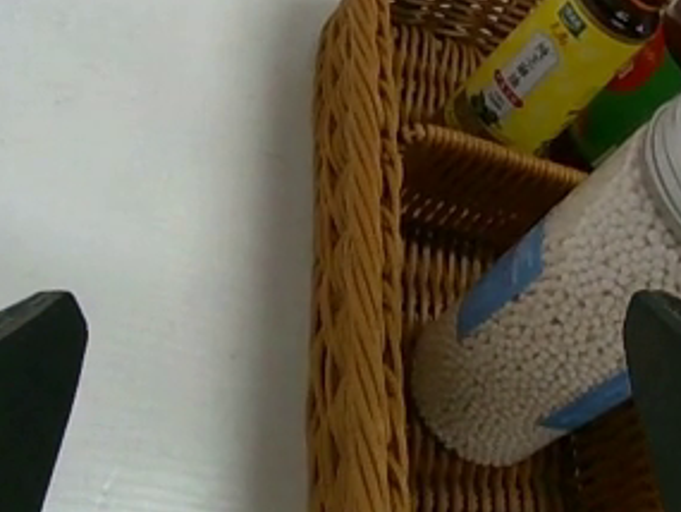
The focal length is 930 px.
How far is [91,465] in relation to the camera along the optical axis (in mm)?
285

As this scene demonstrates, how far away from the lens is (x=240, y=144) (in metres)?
0.365

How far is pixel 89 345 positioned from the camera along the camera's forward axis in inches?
11.90

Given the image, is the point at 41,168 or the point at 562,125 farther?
the point at 562,125

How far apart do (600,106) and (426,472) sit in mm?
176

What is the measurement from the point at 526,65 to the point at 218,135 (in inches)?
4.77

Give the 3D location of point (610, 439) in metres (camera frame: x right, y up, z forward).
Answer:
(0.093, -0.063, 0.319)

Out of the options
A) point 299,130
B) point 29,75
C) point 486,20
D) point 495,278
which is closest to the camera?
point 495,278

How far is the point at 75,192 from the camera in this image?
327mm

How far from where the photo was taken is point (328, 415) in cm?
30.2

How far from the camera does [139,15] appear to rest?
0.377 m

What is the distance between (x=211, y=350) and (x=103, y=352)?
3.6 centimetres

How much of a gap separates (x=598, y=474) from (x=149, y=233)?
7.01 inches

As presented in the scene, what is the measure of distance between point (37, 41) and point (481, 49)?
20.4cm

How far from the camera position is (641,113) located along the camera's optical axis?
0.378 m

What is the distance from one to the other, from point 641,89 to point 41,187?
0.774 feet

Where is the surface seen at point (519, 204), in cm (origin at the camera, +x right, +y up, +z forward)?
(6.9, 2.0, 35.5)

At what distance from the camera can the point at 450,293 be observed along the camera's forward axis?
1.199 ft

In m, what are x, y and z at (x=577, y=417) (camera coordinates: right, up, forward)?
(0.074, -0.050, 0.291)

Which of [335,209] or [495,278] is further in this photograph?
[335,209]

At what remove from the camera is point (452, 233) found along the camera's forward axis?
1.228ft

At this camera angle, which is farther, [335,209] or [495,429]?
[335,209]

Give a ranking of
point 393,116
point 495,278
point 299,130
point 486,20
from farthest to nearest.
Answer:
point 486,20 → point 299,130 → point 393,116 → point 495,278
